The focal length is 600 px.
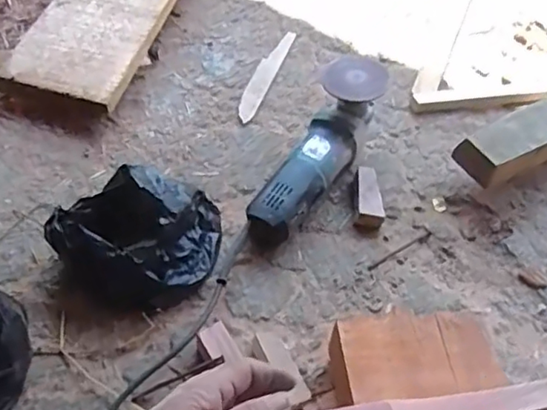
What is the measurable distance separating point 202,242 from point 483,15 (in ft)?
2.409

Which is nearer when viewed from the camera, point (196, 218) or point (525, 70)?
point (196, 218)

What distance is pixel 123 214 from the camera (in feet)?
2.109

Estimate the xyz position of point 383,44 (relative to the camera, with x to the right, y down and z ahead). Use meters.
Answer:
(0.189, -0.277, 1.038)

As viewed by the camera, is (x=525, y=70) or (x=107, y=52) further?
(x=525, y=70)

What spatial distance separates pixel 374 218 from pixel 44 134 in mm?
453

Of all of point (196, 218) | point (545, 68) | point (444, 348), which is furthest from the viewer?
point (545, 68)

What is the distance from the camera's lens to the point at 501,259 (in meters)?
0.750

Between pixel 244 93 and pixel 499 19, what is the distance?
52.6cm

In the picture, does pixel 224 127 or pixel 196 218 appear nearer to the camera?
pixel 196 218

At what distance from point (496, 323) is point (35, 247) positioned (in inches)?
21.30

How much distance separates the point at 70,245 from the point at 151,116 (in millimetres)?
290

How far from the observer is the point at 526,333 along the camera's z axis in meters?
0.688

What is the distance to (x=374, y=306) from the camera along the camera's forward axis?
2.258 ft

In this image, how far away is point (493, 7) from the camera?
112.4 centimetres

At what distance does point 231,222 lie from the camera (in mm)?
740

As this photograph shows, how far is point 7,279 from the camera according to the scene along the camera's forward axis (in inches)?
25.71

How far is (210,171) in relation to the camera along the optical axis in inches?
31.32

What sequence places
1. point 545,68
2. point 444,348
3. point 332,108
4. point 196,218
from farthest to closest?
point 545,68
point 332,108
point 196,218
point 444,348

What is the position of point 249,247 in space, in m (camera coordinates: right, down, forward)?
(-0.030, 0.051, 0.713)

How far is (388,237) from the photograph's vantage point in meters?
0.757

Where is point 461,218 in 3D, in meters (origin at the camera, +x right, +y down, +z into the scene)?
(0.247, 0.018, 0.792)

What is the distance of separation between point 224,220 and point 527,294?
0.374 metres
